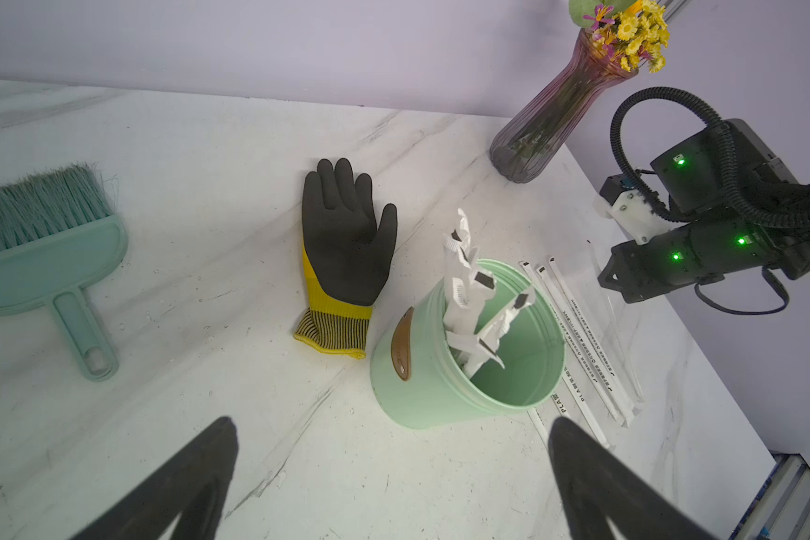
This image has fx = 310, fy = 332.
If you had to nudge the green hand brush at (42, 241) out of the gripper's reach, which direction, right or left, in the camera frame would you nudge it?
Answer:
left
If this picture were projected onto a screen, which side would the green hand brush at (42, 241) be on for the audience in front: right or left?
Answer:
left
